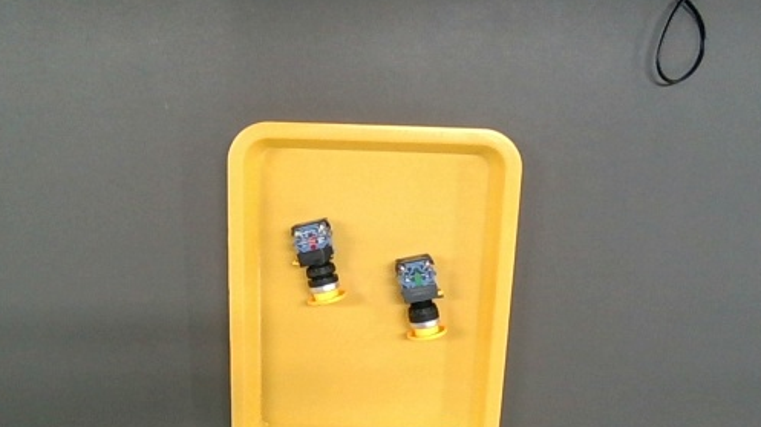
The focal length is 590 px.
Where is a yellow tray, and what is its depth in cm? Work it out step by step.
Position in the image: (334, 386)
Edge pixels: (230, 289), (508, 300)
Span in the image = √((508 - 230)² + (300 - 289)²) = 278 px
Physical span ≈ 26.2 cm
Distance from the camera = focal length × physical span / span in the image = 590 × 26.2 / 278 = 55.6 cm
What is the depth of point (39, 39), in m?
0.542
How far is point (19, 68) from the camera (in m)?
0.549
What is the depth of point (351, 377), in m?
0.602
